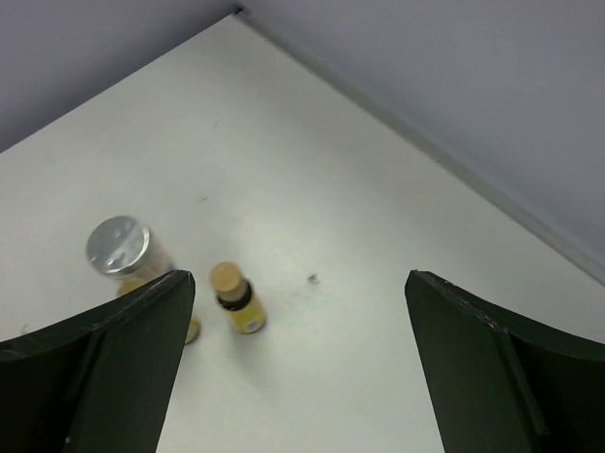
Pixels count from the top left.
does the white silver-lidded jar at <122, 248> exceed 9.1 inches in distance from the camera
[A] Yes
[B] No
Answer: [A] Yes
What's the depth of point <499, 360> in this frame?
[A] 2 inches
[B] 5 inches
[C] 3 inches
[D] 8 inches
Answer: [C] 3 inches
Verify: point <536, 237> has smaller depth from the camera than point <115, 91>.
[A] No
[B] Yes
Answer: [B] Yes
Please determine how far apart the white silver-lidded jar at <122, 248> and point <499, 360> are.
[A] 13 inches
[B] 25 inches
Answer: [A] 13 inches
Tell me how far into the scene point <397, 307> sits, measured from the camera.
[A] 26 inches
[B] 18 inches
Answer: [B] 18 inches
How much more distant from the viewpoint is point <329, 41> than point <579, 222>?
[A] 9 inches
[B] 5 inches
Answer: [B] 5 inches
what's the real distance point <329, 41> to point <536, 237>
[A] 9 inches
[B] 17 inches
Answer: [B] 17 inches
